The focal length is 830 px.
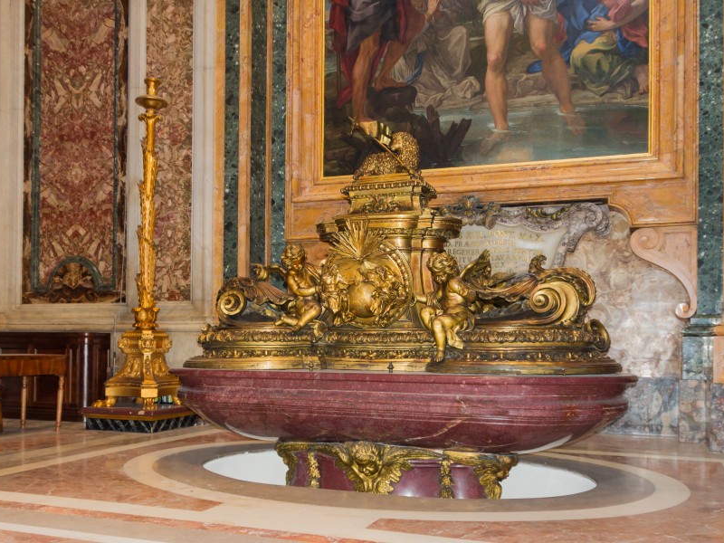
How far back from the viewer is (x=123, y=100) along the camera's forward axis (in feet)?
30.8

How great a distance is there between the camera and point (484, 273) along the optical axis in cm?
502

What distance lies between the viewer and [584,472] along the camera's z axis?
5.02m

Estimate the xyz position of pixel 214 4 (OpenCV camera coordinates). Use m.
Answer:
(-1.62, -2.92, 9.09)

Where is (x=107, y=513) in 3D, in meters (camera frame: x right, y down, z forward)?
(-1.14, 1.09, 3.73)

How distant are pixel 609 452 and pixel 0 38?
26.9ft

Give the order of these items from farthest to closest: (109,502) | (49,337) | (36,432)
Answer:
(49,337)
(36,432)
(109,502)

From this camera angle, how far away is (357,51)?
337 inches

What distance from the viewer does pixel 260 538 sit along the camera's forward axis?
10.7ft

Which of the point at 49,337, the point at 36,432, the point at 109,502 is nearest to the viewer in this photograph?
the point at 109,502

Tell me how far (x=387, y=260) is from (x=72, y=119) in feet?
19.8

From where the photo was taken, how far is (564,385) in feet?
13.1

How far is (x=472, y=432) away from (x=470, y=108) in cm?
456

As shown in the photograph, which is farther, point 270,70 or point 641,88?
point 270,70

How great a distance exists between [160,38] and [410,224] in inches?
213

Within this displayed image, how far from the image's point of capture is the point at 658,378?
725 cm

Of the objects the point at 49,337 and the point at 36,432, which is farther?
the point at 49,337

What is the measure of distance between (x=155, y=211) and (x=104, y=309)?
1775mm

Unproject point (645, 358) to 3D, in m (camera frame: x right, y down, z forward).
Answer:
(2.49, 0.77, 7.33)

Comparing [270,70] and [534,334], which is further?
[270,70]

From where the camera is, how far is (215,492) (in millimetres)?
4213

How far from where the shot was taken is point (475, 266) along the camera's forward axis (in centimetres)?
498

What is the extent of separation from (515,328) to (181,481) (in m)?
2.01
